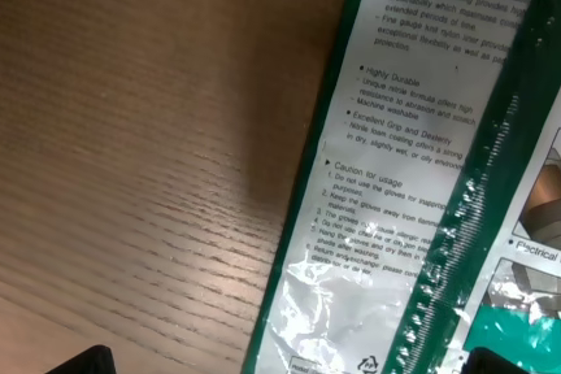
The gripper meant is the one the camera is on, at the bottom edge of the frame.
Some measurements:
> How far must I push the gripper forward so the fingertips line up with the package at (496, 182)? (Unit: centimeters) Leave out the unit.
6.4
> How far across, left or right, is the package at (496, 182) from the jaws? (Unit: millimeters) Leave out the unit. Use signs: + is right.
73
